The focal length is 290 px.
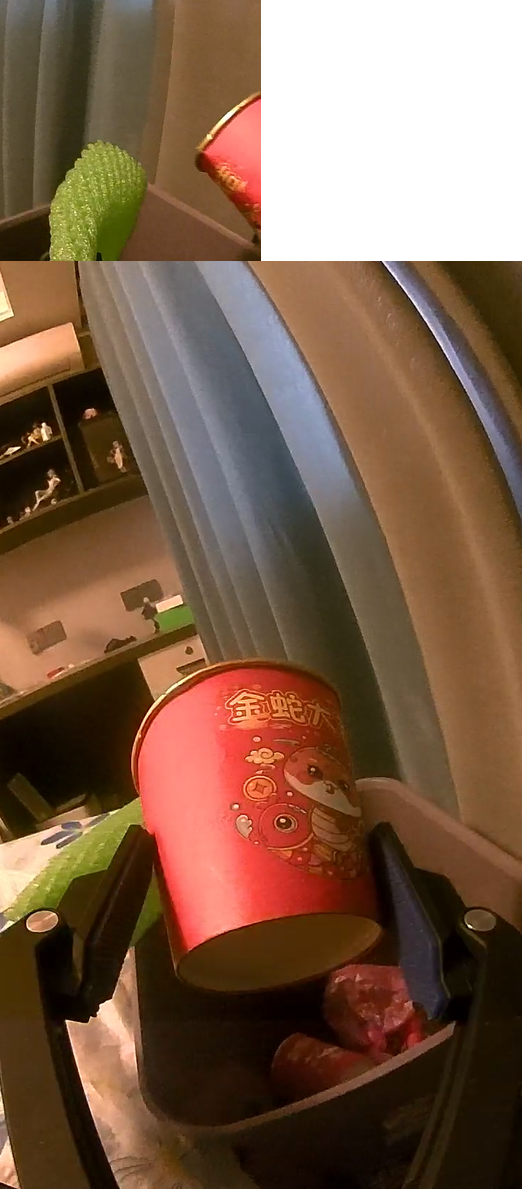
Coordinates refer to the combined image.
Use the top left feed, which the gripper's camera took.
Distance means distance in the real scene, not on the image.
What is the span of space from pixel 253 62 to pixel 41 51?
1.309 feet

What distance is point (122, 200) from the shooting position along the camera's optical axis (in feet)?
0.43

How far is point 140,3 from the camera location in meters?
0.46

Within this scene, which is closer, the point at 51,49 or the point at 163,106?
the point at 163,106

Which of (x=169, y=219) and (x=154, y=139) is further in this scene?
(x=154, y=139)

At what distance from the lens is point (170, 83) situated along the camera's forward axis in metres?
0.42

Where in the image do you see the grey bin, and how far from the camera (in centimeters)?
(194,233), 30.9 centimeters

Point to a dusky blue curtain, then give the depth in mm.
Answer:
[81,35], 558 mm

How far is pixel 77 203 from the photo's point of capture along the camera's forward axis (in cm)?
11.7

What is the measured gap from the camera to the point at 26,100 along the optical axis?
615 mm

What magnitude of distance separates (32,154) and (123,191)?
1.810ft

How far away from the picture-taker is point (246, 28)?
1.058 ft

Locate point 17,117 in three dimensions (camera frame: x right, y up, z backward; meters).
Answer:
(-0.258, 0.036, -0.636)

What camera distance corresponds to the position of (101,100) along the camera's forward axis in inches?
22.27

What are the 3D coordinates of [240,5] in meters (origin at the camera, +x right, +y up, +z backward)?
(0.144, 0.164, -0.325)

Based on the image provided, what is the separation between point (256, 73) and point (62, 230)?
30.1 centimetres

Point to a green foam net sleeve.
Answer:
(95, 218)

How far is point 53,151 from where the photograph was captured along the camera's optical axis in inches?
23.82

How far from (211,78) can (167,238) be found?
21.3 centimetres
